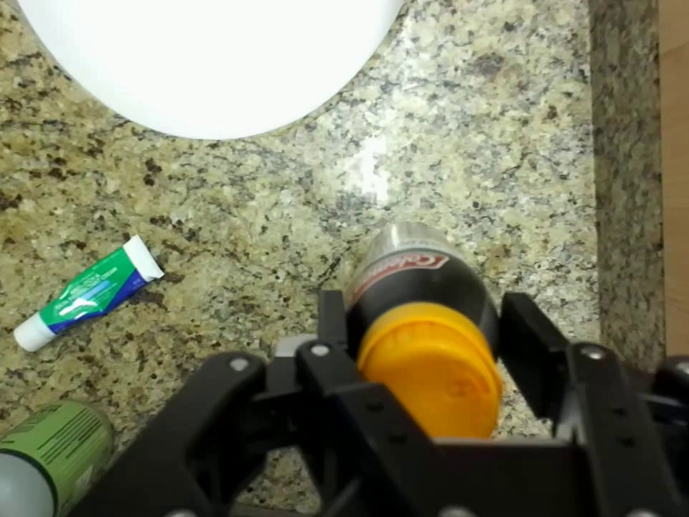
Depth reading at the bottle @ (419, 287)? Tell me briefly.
The range from the camera to the bottle @ (419, 287) is 151 mm.
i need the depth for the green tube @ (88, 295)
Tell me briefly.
The green tube @ (88, 295) sits 394 mm from the camera.
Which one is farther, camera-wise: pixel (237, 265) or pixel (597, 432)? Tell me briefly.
Between pixel (237, 265) and pixel (597, 432), the one lying at greater depth is pixel (237, 265).
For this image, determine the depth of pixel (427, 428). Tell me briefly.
In camera coordinates, pixel (427, 428) has a depth of 129 mm.
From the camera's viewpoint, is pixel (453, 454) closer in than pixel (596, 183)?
yes
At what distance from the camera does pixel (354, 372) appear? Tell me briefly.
The distance between the lens and pixel (354, 372) is 115 mm.
